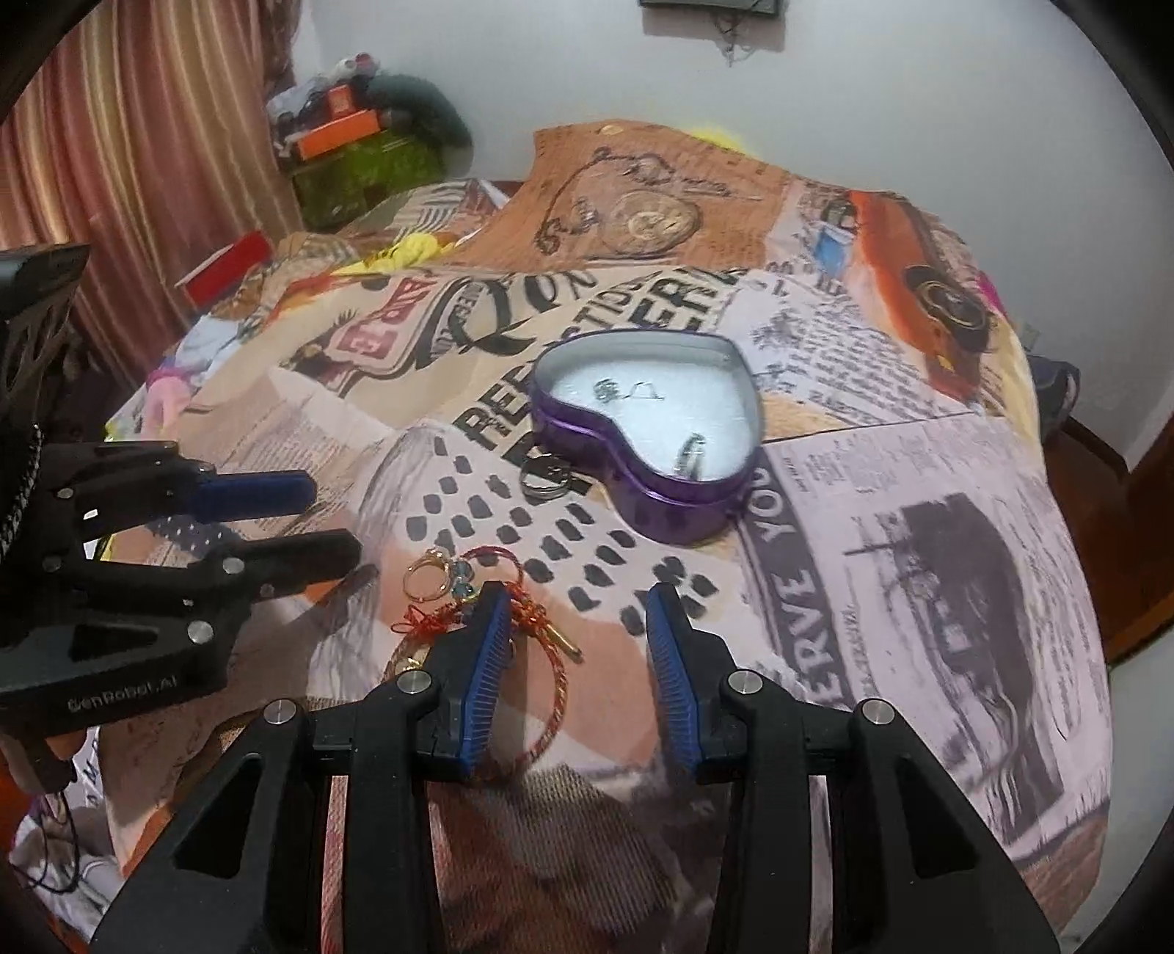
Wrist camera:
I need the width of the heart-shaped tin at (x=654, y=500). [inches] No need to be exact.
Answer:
4 inches
